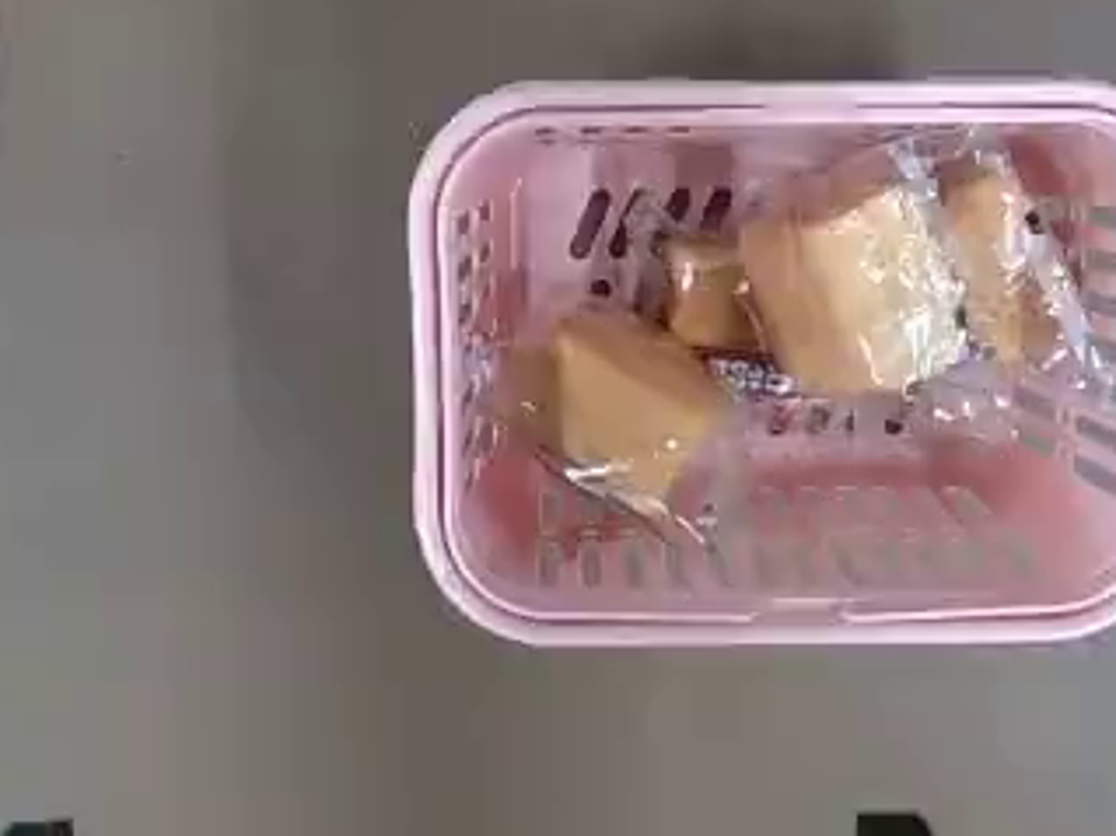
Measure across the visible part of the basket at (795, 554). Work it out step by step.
Actual size ≈ 20.0 cm
Edge pixels: (807, 86), (811, 642)
Size in pixels = √((811 - 807)² + (642 - 86)²) = 556 px
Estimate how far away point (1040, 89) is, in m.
0.46
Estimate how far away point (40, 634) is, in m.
0.65
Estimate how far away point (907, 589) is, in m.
0.52
